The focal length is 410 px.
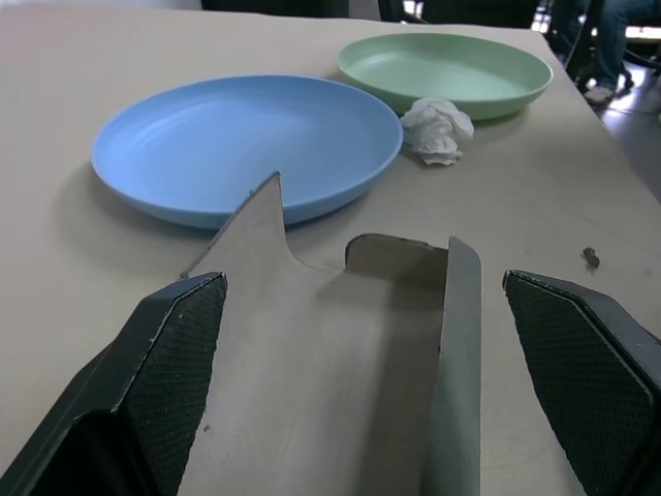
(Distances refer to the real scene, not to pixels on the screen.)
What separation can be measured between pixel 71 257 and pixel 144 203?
0.051 m

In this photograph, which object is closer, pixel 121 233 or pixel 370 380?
pixel 370 380

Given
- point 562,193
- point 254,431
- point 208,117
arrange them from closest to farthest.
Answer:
1. point 254,431
2. point 562,193
3. point 208,117

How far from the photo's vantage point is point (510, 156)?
0.957ft

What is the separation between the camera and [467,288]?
0.153 metres

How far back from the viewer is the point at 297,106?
13.06 inches

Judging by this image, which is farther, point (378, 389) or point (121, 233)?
point (121, 233)

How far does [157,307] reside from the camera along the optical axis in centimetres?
7.3

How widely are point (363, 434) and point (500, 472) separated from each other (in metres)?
0.046

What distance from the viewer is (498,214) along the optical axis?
23.8 centimetres

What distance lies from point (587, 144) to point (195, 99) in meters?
0.307

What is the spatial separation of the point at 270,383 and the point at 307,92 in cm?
25.3

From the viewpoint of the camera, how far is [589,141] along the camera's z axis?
0.314 metres

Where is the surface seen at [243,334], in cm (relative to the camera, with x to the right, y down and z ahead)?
(-3.6, 3.5, 16.9)

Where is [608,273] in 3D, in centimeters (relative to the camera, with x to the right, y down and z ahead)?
(13.8, 1.2, 20.1)

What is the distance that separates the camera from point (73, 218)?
23.4 cm

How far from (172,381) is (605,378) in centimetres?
7.2

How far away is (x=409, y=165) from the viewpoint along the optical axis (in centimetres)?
28.0

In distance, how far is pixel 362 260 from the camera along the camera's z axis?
190 mm

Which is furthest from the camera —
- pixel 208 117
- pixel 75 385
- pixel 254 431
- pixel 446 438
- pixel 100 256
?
pixel 208 117

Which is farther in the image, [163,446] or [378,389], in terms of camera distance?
[378,389]

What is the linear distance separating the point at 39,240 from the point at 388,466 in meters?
0.212

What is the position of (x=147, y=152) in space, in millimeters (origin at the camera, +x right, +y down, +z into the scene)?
(-125, -67, 277)
